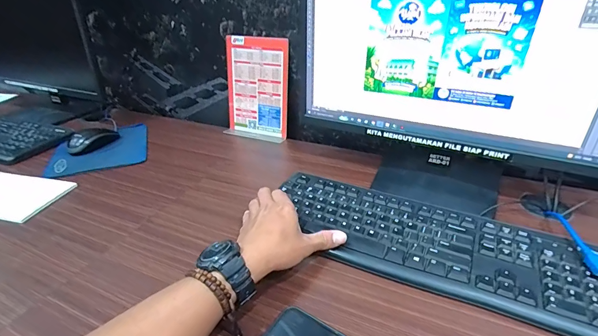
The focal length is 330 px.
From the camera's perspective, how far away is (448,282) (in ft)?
1.240

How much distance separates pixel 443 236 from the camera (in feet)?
1.422

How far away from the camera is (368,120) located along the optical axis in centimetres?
57.0

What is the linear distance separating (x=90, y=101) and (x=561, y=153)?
1.019 meters

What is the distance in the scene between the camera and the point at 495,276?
0.376 meters

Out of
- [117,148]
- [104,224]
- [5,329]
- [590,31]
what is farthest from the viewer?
[117,148]

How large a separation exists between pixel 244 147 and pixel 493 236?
50.6 cm

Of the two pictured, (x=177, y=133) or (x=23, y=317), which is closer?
(x=23, y=317)

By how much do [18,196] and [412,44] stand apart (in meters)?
0.705

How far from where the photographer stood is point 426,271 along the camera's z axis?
1.276ft

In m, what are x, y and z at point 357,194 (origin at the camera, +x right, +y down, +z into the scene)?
(0.091, 0.041, 0.519)

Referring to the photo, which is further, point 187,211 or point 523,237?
point 187,211

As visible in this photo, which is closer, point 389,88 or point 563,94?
point 563,94

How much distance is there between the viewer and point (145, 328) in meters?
0.271

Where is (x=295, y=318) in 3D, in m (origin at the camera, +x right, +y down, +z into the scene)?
(-0.004, 0.152, 0.336)

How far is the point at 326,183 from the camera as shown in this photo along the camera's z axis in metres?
0.548

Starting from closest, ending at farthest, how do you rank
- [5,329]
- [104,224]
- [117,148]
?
[5,329] < [104,224] < [117,148]

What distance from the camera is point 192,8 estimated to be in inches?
29.34

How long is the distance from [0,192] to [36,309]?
1.051 feet

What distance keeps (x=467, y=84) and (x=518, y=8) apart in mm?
106

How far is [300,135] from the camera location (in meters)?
0.765

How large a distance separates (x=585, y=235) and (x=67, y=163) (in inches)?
34.87

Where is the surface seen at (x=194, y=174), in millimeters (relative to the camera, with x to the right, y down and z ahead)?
(-197, 13, 634)
